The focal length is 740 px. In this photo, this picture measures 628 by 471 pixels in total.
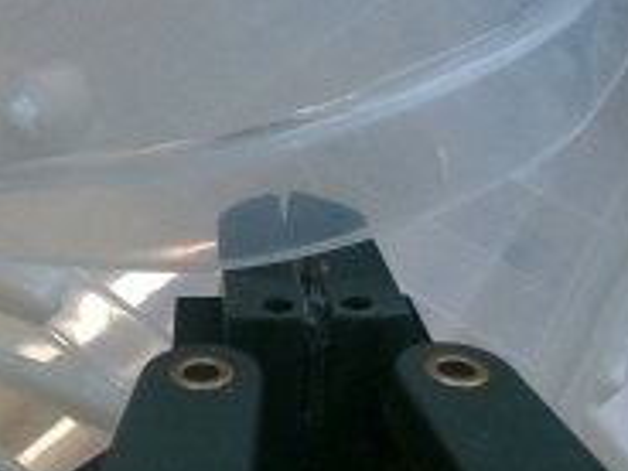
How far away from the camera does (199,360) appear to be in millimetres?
78

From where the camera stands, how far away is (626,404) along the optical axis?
250 mm

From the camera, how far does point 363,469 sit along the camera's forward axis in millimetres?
87

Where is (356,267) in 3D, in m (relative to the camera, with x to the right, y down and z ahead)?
(0.005, 0.004, 0.097)

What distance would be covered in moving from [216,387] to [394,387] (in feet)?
0.060

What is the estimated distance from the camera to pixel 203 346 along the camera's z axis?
80 mm

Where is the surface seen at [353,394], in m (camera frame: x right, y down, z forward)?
(0.004, 0.019, 0.087)

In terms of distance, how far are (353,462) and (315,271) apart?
0.025 m

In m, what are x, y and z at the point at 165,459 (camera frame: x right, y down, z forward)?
(-0.013, 0.019, 0.062)

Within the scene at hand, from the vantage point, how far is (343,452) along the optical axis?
0.087 m

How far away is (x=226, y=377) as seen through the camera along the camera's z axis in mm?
75

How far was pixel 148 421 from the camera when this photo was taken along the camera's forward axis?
6.7 cm

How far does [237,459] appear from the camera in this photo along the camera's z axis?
2.46 inches

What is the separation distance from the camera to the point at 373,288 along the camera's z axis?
0.092 meters
